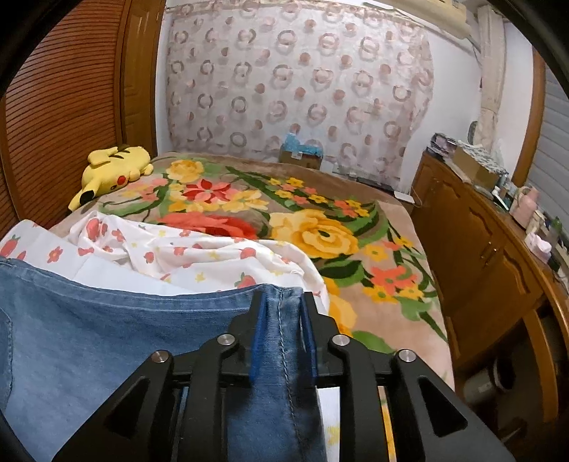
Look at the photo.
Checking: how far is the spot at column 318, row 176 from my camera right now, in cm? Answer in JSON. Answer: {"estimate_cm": 108.8}
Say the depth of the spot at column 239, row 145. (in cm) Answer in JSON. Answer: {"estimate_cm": 168.7}
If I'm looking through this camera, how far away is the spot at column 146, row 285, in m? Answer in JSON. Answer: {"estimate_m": 0.184}
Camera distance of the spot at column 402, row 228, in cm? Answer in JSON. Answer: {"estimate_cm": 84.0}
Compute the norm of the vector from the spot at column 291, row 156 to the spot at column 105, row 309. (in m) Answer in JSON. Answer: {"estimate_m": 1.532}
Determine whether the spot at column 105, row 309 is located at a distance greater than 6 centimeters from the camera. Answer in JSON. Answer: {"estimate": true}
